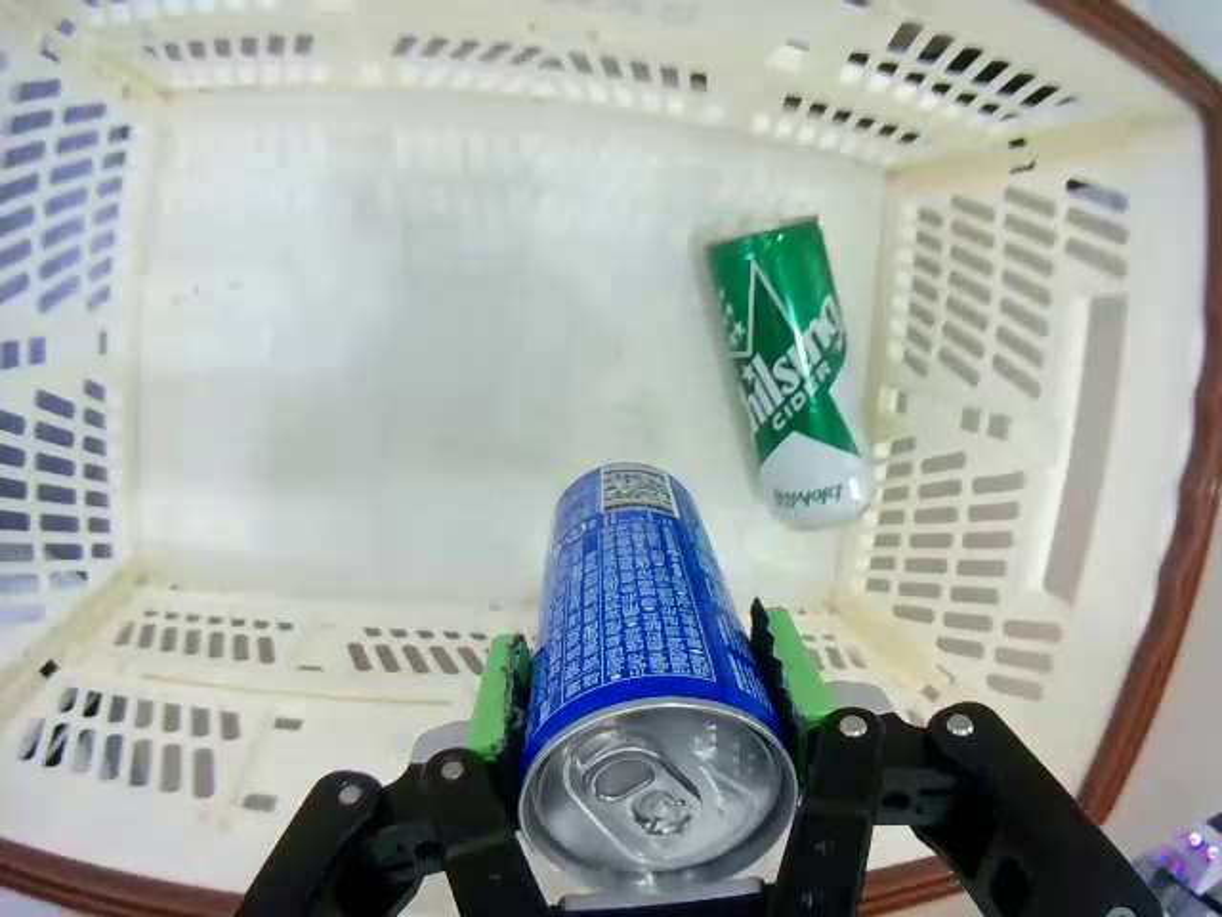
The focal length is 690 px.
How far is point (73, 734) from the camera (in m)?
0.164
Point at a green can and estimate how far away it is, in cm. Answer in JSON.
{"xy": [791, 373], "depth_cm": 27.7}
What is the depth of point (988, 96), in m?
0.187
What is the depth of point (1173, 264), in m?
0.153
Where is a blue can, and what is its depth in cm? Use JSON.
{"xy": [640, 591], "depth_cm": 14.7}
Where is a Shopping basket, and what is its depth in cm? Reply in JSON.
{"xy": [995, 480], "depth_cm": 24.3}
